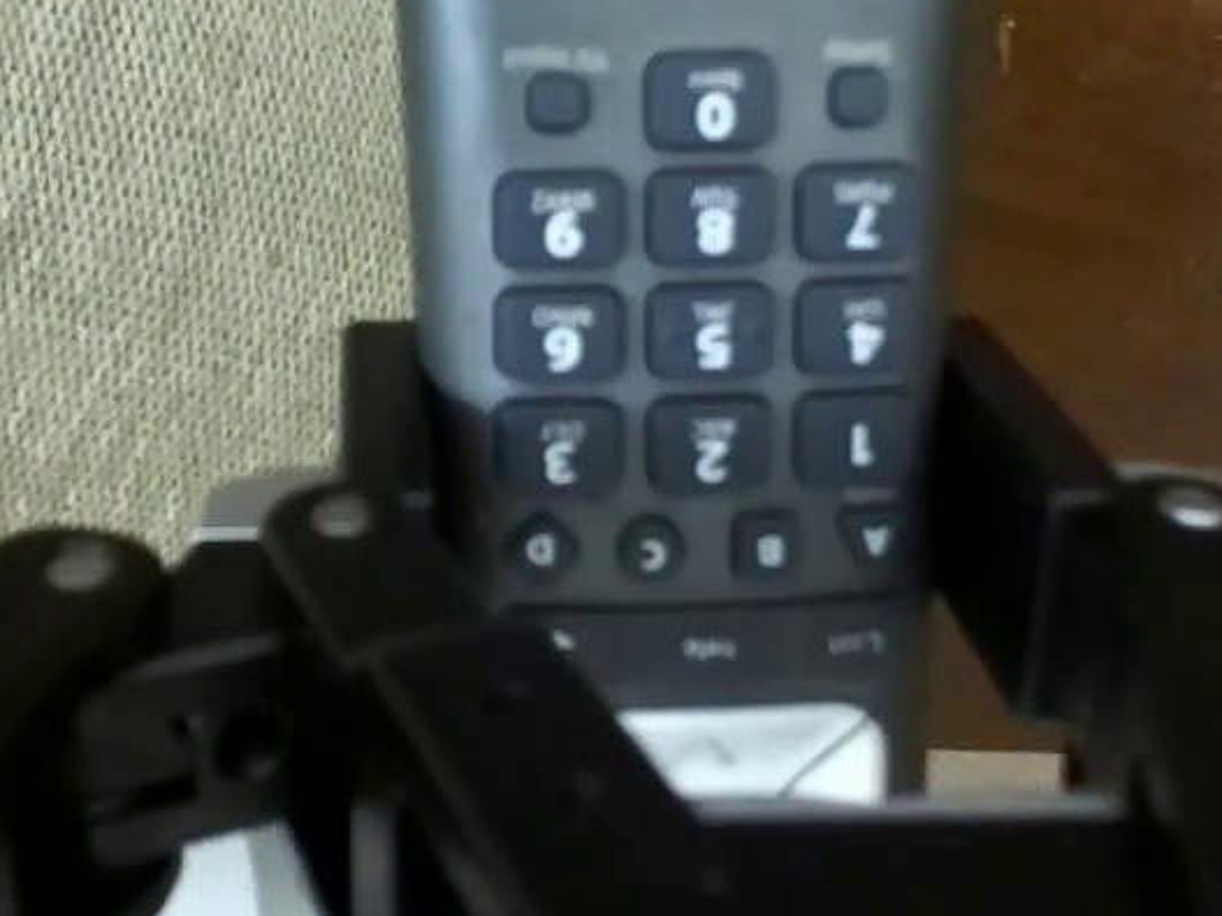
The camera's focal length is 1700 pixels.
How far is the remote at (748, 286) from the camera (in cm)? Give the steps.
True span ≈ 4.6 cm
Endpoints: (415, 268), (943, 298)
Span in the image = √((943 − 415)² + (298 − 268)²) = 529 px
Distance = focal length × true span ÷ span in the image = 1700 × 4.6 ÷ 529 = 14.8 cm
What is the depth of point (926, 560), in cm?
15.4
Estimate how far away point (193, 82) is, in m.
0.356
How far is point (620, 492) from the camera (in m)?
0.149
